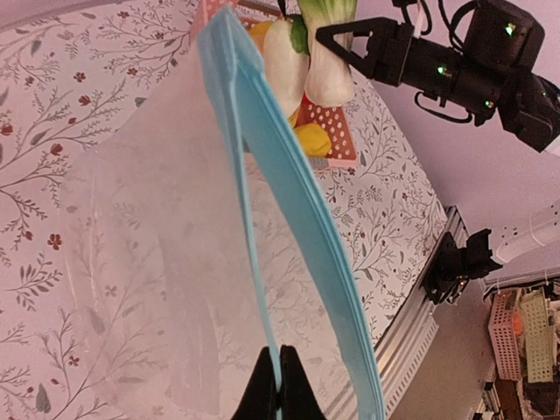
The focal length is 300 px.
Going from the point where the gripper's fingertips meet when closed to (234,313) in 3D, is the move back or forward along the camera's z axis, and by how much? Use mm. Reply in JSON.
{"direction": "forward", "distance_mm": 237}

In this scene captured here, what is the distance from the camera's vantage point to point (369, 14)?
0.630 m

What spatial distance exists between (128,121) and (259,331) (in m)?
0.304

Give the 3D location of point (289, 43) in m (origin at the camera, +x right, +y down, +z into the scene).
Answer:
(0.014, -0.190, 0.314)

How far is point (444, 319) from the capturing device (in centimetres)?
56.2

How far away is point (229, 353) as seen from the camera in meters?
0.316

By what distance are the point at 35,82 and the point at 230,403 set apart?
46.2 centimetres

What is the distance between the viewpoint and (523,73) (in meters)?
0.198

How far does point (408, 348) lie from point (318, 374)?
0.217m

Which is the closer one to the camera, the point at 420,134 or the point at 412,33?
the point at 412,33

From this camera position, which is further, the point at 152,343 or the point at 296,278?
the point at 296,278

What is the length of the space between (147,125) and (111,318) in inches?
9.02

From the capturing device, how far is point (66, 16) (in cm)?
30.6

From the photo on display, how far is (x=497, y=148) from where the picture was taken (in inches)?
22.92

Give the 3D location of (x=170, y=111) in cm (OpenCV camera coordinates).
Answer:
(-13.6, -12.0, 34.9)

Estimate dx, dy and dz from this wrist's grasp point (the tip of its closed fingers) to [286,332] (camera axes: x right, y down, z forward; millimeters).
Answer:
(12, 110, 268)

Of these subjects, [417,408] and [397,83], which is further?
[417,408]

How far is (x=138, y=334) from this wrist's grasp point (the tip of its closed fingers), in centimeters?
24.2

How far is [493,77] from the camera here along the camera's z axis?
8.74 inches

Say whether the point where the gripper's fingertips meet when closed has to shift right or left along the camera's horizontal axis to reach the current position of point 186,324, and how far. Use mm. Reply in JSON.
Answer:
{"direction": "left", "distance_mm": 100}

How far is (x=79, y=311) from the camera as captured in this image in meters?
0.243

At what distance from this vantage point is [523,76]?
0.199 m

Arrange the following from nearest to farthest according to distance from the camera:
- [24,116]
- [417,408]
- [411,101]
[24,116], [417,408], [411,101]

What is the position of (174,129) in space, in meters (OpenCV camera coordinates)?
(-0.127, -0.095, 0.347)

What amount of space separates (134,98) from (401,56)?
318 millimetres

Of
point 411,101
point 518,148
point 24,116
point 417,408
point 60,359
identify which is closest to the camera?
point 60,359

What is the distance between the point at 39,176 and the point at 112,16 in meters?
0.279
